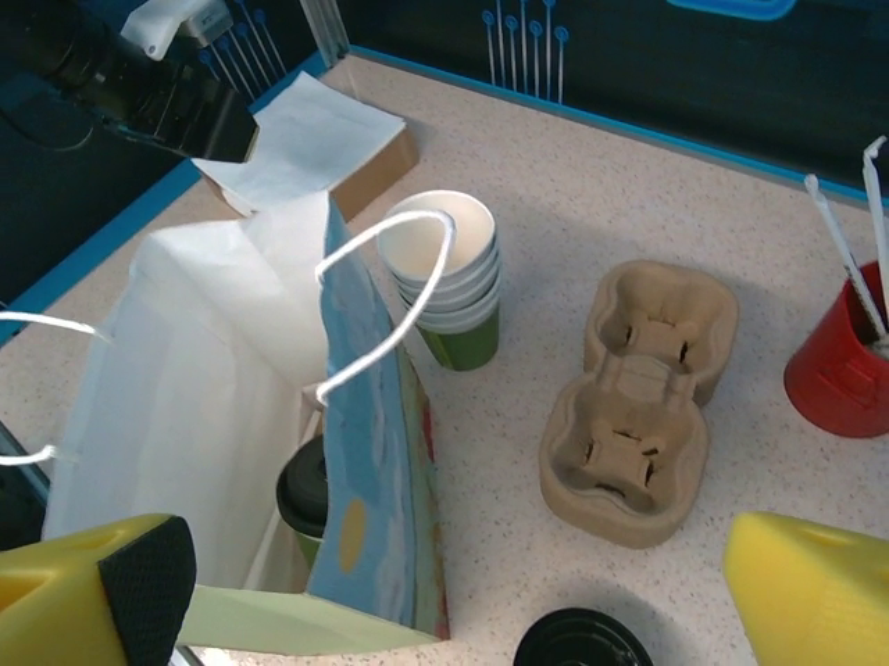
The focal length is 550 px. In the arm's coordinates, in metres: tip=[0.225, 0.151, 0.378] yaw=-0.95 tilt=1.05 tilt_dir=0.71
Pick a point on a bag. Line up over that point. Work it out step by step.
Bag: pixel (202, 394)
Going straight down, the gripper lands at: (532, 659)
Gap right in the image ≈ -0.194 m
Gap up in the image ≈ 0.143 m
Image right, in the arm's axes = (cos(yaw), sin(yaw)) = (cos(-0.95), sin(-0.95)) = (0.582, -0.813)
Image up, in the arm's axes = (-sin(yaw), cos(yaw)) = (0.813, 0.582)
Move = gap right · image right + gap up · image up = -0.194 · (0.582, -0.813) + 0.143 · (0.813, 0.582) = (0.003, 0.241) m
Goal = tip + move = (0.225, 0.151) + (0.003, 0.241) = (0.228, 0.392) m
Distance to move = √(0.003² + 0.241²) = 0.241 m
Already lined up (within 0.02 m)? 0.241 ≥ 0.02, so no
